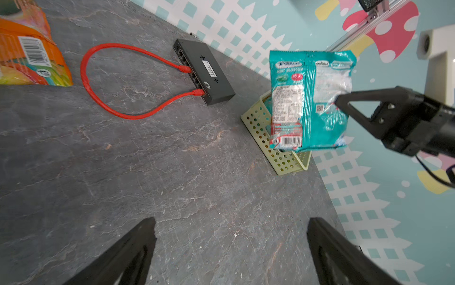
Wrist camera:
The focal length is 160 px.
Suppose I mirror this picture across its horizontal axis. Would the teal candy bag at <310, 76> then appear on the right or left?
Right

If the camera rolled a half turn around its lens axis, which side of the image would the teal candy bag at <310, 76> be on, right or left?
Left

